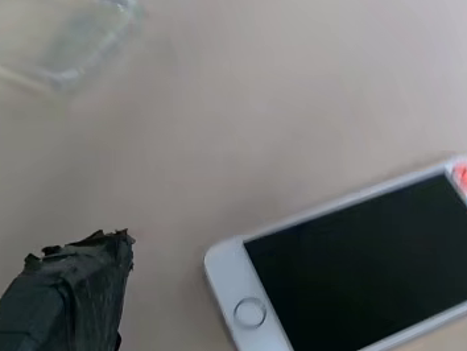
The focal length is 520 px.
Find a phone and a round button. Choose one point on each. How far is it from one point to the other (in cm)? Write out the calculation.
Phone: at (329, 287), depth ≈ 17.6 cm
Round button: at (249, 312), depth ≈ 17.2 cm
Gap across the image ≈ 2.8 cm
Depth gap = 17.6 − 17.2 = 0.4 cm
Distance = √(gap across the image² + depth gap²) = √(2.8² + 0.4²) = 2.8 cm
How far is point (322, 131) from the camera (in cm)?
21.7
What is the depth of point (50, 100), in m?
0.212
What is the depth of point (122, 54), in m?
0.228
